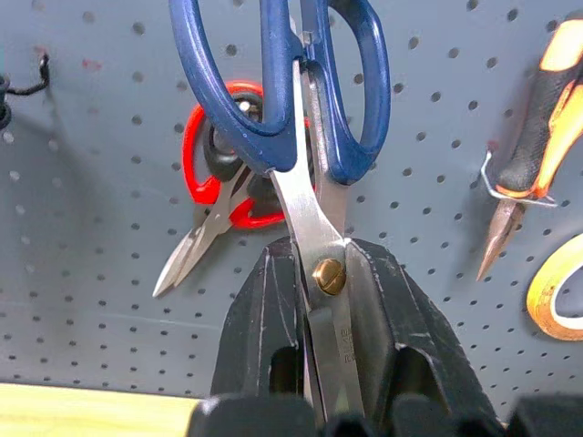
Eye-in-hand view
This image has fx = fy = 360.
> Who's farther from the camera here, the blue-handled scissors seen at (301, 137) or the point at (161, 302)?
The point at (161, 302).
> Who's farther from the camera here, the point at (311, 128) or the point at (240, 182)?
The point at (240, 182).
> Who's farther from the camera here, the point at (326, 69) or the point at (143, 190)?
The point at (143, 190).
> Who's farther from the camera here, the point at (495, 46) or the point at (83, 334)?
The point at (83, 334).
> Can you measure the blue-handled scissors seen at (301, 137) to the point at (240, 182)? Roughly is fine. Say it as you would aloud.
Five inches.
